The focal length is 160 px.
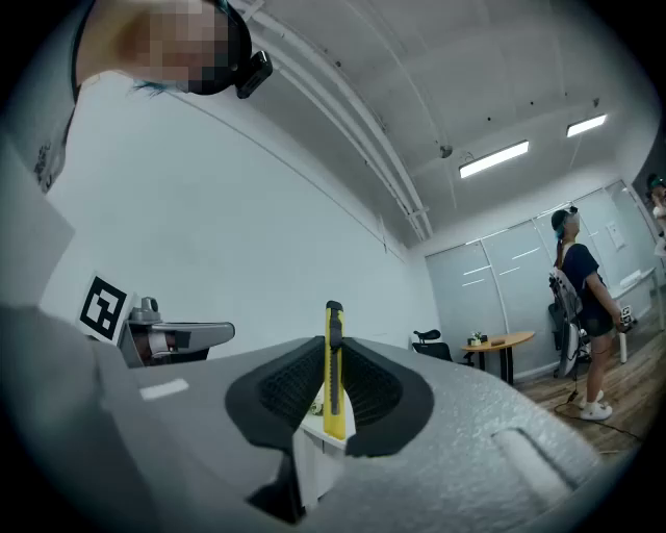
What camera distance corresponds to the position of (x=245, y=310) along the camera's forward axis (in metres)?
0.54

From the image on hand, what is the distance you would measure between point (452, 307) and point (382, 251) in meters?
1.61

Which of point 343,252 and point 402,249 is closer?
point 343,252

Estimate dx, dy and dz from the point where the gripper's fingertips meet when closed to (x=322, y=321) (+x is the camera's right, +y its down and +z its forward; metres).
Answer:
(-0.061, 0.257, 0.713)

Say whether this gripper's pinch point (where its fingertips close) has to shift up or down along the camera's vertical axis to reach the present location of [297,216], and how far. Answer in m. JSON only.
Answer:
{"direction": "up", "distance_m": 0.342}

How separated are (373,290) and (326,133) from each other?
2006 mm

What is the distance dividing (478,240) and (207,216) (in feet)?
10.87

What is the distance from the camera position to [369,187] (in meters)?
2.25

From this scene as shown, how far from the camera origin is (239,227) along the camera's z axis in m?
0.62

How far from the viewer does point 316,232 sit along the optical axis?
101.1 cm

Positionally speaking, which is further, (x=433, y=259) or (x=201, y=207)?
(x=433, y=259)

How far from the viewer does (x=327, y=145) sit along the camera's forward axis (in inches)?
64.02

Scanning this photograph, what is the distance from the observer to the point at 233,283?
53.9cm

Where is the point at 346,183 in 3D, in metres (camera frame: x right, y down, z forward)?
(0.129, -0.913, 1.675)

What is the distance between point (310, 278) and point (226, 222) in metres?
0.50

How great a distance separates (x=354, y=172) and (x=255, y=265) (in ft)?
6.34

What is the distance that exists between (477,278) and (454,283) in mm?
382

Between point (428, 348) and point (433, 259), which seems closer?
point (428, 348)

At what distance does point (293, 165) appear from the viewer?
100.2 centimetres

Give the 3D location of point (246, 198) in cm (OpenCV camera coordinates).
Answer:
(-43.3, -32.1, 67.8)

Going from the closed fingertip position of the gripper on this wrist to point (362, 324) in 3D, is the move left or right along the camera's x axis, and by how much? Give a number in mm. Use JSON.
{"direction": "right", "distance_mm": 211}

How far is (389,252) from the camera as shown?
200.9 cm

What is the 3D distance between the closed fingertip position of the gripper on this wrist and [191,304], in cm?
55.9

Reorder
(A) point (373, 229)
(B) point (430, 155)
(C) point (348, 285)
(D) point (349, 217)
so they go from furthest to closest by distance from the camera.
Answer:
(B) point (430, 155) → (A) point (373, 229) → (D) point (349, 217) → (C) point (348, 285)

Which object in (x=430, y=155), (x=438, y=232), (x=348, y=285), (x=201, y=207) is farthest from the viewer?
(x=438, y=232)

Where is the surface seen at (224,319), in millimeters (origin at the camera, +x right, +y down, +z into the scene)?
(-391, 196, 474)

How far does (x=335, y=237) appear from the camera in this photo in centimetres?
115.5
